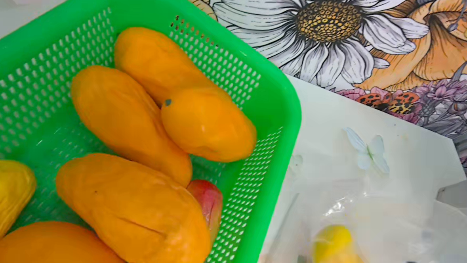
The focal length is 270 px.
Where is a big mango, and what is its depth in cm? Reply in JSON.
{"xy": [143, 213], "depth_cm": 20.4}
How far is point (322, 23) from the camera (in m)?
0.426
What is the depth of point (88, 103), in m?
0.259
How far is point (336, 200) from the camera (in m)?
0.440
